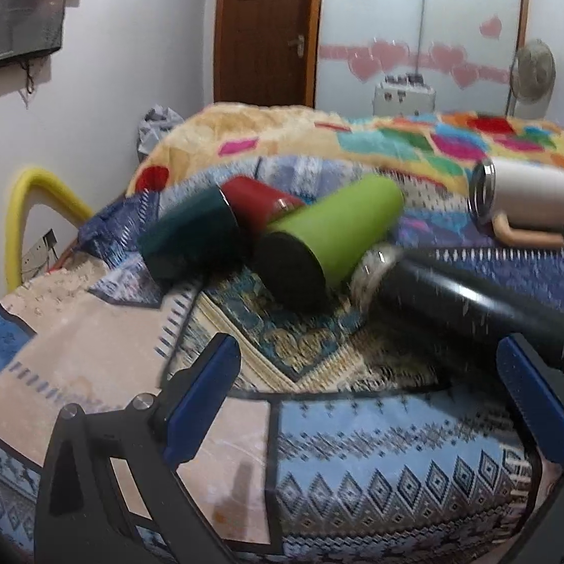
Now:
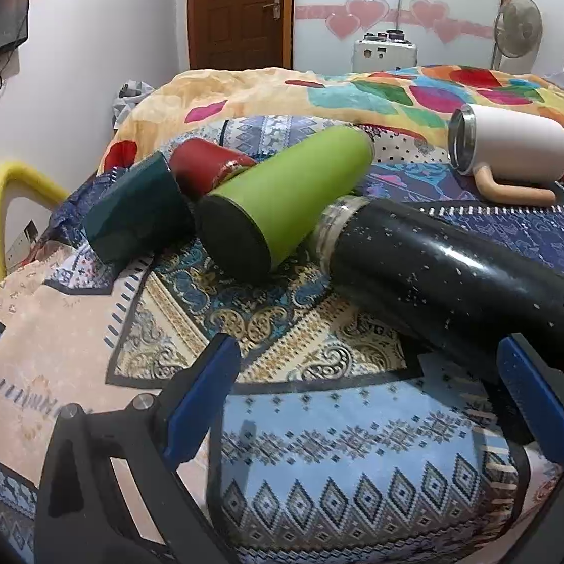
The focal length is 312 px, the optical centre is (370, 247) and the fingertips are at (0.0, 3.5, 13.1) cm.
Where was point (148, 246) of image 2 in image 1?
[196, 269]
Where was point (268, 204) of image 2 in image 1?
[321, 241]
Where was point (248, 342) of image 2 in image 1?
[302, 359]
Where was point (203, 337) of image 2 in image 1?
[258, 353]
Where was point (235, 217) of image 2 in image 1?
[299, 252]
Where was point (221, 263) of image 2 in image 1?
[274, 290]
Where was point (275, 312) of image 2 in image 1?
[324, 334]
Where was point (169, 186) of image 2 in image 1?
[225, 217]
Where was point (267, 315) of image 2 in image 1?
[317, 336]
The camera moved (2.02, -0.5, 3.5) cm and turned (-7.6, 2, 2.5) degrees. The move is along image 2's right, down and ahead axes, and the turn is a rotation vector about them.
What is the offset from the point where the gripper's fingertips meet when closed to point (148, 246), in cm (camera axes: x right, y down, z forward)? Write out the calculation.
In image 1: (196, 269)
Lens distortion: too large to triangulate
Depth ≈ 20.3 cm
Right of the camera ≈ -17.8 cm
Down from the camera ≈ 0.0 cm
Offset = (right, down, depth) - fingertips = (-17.8, 0.0, 20.3) - (0.0, 3.5, 13.1) = (-17.8, -3.5, 7.2) cm
Would the fingertips close on that exact spot? no
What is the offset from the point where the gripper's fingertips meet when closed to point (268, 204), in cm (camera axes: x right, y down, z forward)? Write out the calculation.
In image 1: (321, 241)
Lens distortion: too large to triangulate
Depth ≈ 17.3 cm
Right of the camera ≈ -5.9 cm
Down from the camera ≈ -2.5 cm
Offset = (right, down, depth) - fingertips = (-5.9, -2.5, 17.3) - (0.0, 3.5, 13.1) = (-5.9, -6.0, 4.2) cm
Would the fingertips close on that exact spot? no
